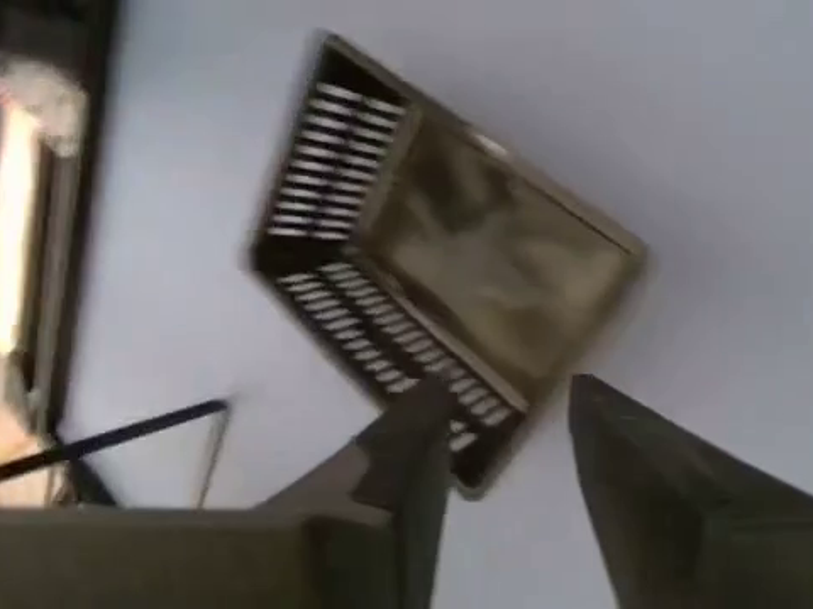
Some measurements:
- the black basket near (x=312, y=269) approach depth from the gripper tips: 166 mm
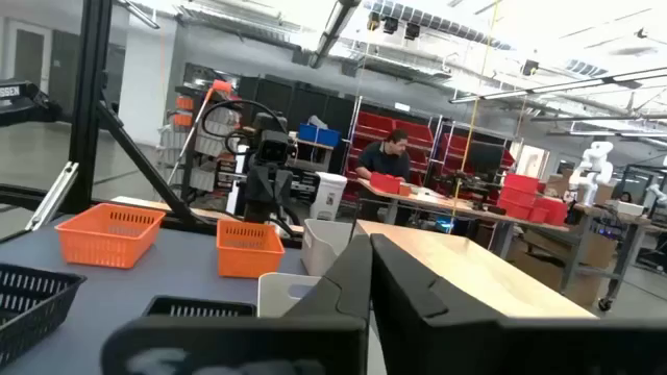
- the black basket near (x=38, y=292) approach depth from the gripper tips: 210 mm
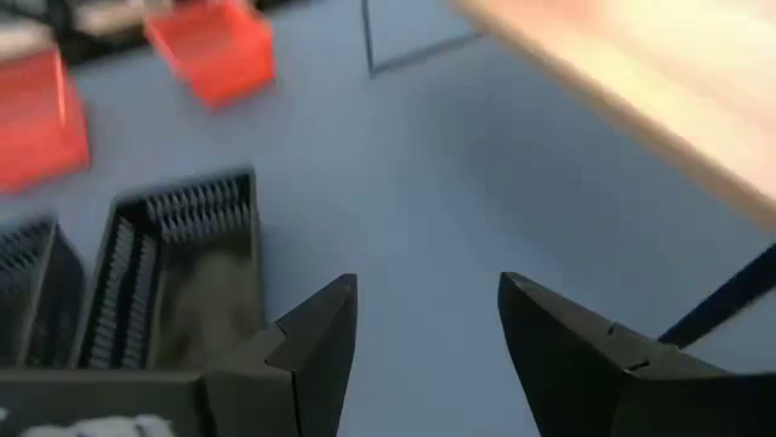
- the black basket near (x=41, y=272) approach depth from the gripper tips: 144 mm
